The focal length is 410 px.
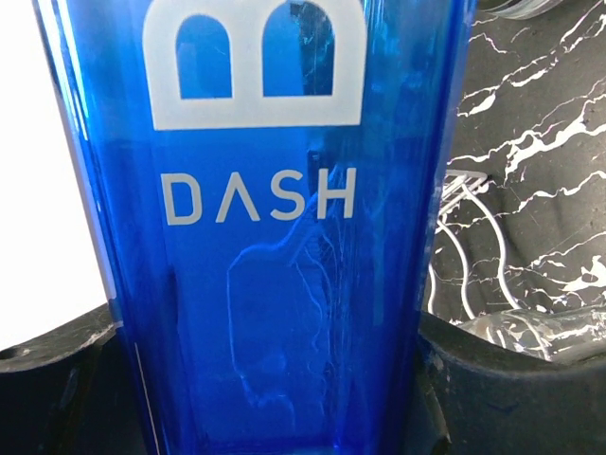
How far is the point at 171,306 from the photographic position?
0.070 metres

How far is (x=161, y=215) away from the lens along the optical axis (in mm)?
64

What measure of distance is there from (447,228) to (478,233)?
0.113 feet

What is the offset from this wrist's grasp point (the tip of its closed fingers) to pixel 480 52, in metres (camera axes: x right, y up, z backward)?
(0.163, 0.167, -0.209)

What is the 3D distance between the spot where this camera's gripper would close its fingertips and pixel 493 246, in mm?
256

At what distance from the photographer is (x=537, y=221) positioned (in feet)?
1.016

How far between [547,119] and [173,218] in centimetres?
31.8

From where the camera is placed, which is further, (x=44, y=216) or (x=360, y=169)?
(x=44, y=216)

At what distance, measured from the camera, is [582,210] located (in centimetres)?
28.1

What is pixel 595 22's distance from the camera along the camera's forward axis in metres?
0.278

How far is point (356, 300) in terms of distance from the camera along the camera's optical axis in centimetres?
7.5

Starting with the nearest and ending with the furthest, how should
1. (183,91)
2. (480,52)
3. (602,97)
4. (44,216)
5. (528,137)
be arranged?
(183,91)
(602,97)
(528,137)
(480,52)
(44,216)

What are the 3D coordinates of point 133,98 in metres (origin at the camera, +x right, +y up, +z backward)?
(-0.024, 0.018, -0.057)

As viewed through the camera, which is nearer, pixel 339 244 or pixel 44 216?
pixel 339 244

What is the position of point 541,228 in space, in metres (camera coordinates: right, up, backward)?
(0.171, -0.001, -0.307)

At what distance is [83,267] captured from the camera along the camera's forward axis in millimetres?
546

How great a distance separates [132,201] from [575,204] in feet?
1.003

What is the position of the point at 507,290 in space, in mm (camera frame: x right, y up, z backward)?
(159, -49, -330)

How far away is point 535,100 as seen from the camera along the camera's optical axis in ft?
1.026

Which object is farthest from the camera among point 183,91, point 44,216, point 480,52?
point 44,216

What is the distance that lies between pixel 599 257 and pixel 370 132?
275mm

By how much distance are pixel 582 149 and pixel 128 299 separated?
31.0cm

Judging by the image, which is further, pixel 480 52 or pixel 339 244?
pixel 480 52

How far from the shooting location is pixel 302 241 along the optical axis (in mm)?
69

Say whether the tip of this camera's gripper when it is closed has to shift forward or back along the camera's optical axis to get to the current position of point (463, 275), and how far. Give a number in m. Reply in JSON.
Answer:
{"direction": "forward", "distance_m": 0.221}

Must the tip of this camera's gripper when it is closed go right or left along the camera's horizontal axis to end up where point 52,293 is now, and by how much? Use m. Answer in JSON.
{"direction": "left", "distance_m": 0.326}

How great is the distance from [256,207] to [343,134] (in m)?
0.018
